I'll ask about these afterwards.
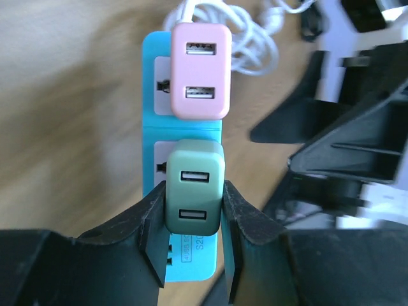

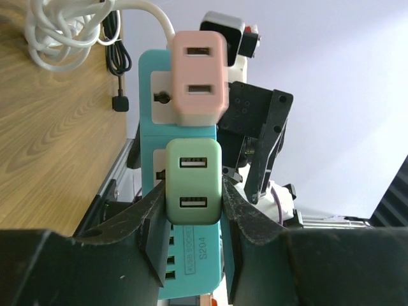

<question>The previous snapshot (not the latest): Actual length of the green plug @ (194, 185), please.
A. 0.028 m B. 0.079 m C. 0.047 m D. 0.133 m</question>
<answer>C.</answer>
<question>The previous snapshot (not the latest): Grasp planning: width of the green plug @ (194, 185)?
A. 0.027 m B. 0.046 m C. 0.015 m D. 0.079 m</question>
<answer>A.</answer>
